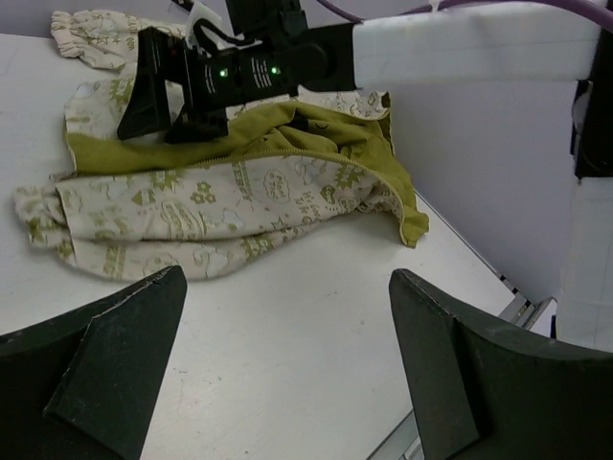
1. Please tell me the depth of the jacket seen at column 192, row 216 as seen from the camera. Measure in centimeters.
about 42.4 cm
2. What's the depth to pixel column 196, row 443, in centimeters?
about 30.1 cm
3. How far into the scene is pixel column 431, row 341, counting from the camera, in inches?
about 4.0 in
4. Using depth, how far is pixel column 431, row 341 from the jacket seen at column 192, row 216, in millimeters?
about 361 mm
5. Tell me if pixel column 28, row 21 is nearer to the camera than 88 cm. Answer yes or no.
yes
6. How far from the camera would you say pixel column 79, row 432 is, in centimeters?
about 8.2 cm
